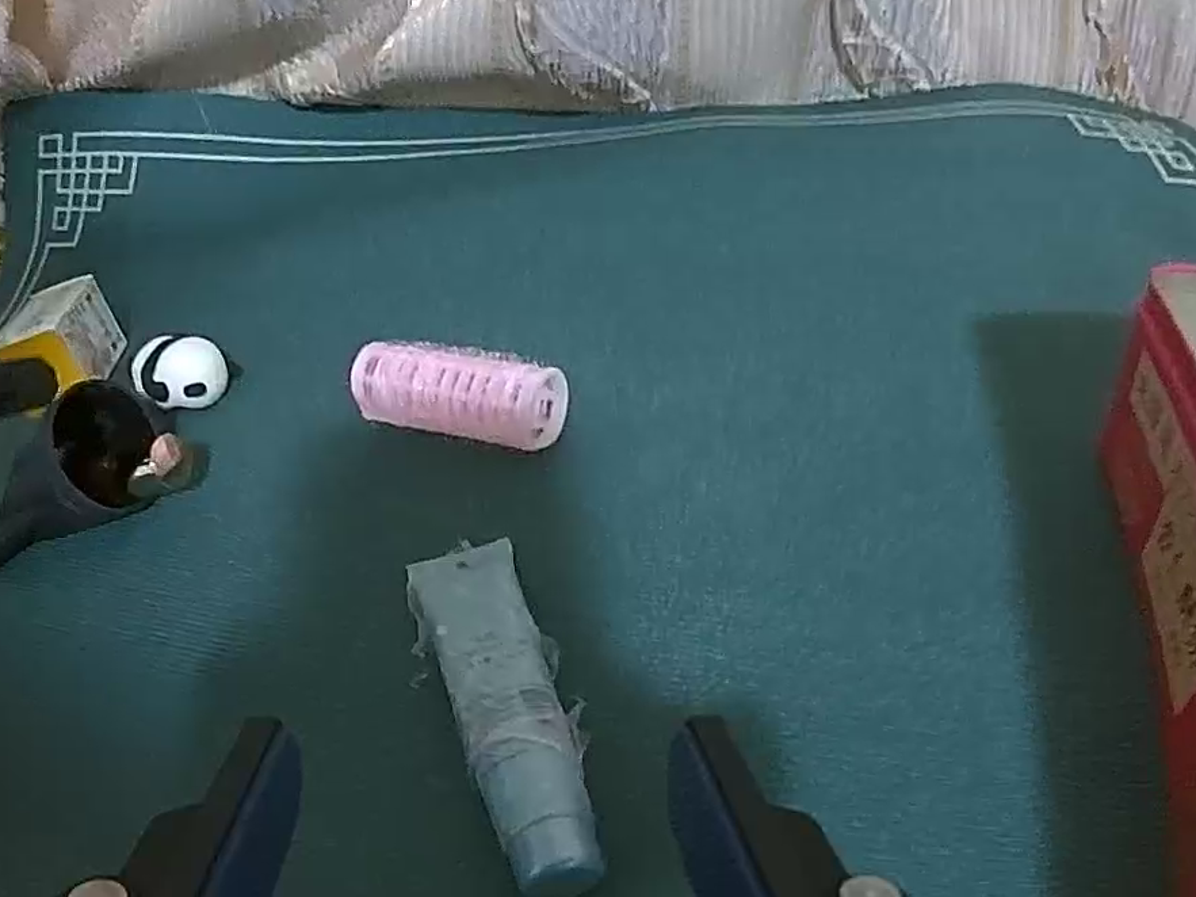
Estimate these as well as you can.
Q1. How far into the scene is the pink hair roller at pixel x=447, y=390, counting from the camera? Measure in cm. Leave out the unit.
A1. 25.6

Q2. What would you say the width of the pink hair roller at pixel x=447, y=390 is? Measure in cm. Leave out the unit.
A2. 2.7

